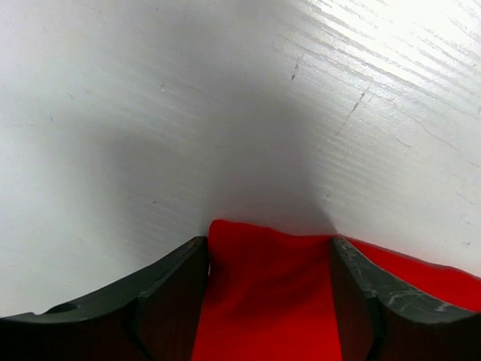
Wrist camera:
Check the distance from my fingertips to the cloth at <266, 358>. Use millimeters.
69 mm
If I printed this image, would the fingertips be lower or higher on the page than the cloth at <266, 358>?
higher
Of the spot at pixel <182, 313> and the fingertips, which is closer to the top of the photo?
the fingertips
